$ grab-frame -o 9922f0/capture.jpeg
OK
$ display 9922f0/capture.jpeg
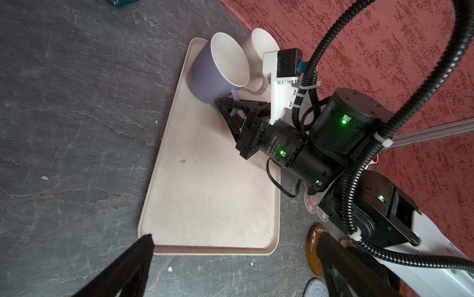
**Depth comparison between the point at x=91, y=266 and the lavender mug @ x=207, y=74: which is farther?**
the lavender mug @ x=207, y=74

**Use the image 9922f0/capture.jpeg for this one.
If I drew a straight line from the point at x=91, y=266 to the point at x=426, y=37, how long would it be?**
~800 millimeters

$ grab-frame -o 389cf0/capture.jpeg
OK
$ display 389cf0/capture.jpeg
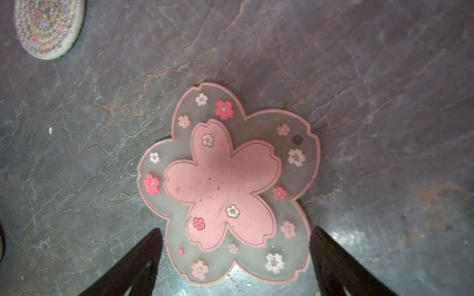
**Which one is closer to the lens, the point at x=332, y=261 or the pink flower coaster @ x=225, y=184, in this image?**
the point at x=332, y=261

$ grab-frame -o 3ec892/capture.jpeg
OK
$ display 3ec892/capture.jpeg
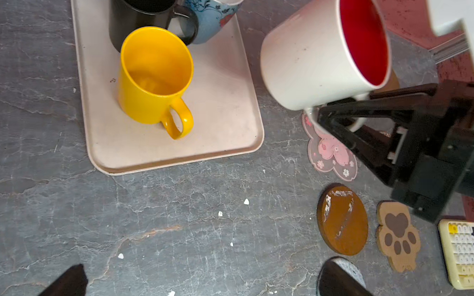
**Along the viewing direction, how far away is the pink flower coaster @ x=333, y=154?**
~494 millimeters

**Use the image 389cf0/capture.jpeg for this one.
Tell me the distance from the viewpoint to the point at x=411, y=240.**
~103 millimeters

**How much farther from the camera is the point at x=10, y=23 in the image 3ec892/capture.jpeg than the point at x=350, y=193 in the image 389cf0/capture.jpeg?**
157 millimeters

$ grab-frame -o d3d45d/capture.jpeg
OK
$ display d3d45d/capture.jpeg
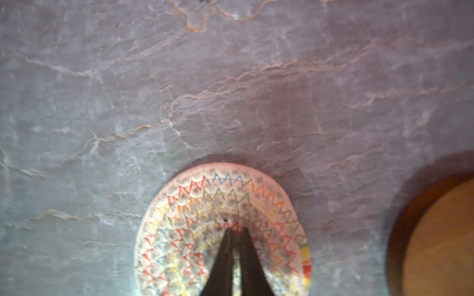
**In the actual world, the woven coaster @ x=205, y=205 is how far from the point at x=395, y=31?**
~155 millimeters

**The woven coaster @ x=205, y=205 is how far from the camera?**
~99 millimeters

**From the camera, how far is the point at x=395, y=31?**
~104 millimeters

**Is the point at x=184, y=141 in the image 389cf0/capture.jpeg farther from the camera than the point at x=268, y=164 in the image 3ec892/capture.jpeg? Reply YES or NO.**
NO

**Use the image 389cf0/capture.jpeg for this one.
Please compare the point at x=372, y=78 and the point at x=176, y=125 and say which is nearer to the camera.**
the point at x=372, y=78

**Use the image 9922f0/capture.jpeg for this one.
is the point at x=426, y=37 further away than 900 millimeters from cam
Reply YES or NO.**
NO

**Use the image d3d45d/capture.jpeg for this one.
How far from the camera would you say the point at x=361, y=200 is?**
~100 millimeters

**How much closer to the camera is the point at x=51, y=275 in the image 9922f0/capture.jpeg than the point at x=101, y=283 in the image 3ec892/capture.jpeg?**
86 millimeters

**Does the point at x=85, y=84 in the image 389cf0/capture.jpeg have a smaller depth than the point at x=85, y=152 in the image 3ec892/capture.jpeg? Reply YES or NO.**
YES

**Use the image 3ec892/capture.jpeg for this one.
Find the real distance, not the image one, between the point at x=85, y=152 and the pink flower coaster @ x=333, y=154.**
~430 millimeters

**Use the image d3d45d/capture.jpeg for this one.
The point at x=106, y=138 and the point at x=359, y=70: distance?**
~170 millimeters

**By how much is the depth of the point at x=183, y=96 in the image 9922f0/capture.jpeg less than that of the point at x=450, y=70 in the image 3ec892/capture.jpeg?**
483 millimeters

